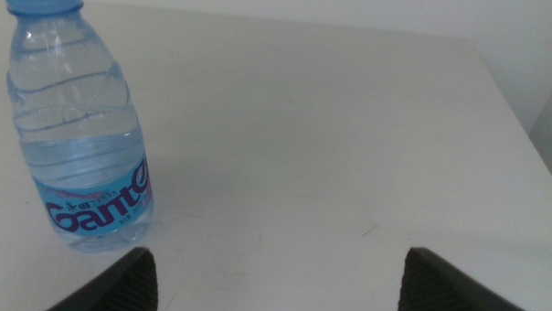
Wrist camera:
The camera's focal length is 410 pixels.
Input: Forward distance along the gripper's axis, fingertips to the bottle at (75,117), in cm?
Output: 10.1
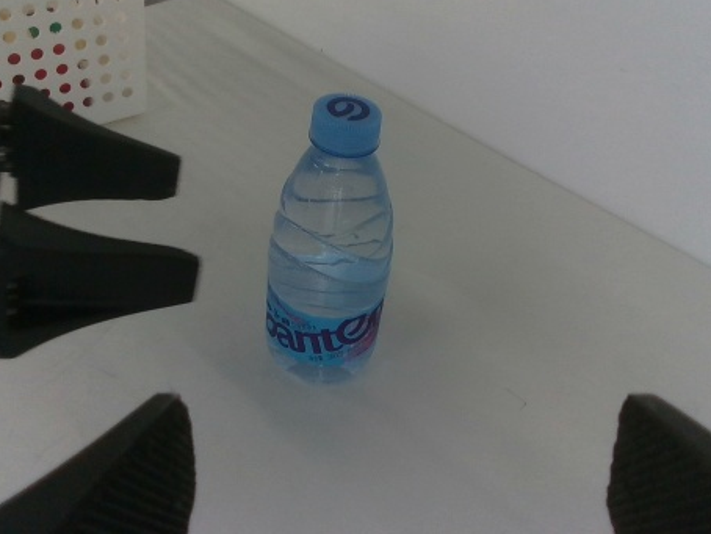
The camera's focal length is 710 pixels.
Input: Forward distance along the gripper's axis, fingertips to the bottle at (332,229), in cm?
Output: 21.5
